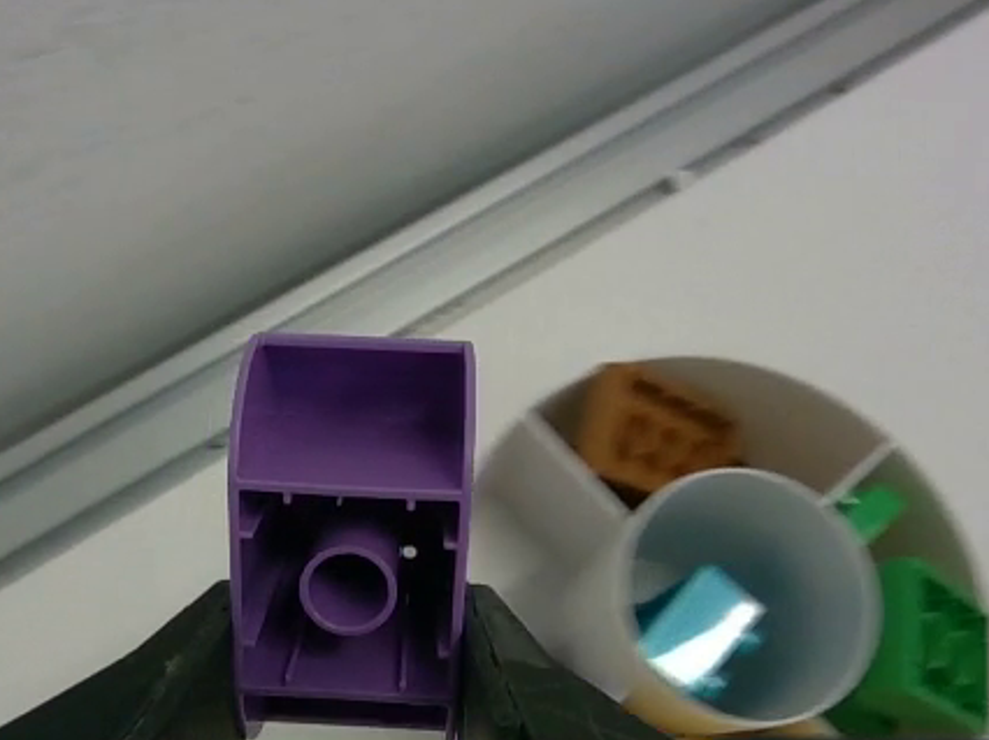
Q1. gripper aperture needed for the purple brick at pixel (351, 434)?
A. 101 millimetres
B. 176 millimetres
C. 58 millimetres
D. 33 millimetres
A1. D.

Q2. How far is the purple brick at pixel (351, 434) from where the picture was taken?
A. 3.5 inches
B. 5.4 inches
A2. B.

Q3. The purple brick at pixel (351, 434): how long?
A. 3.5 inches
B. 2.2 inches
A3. B.

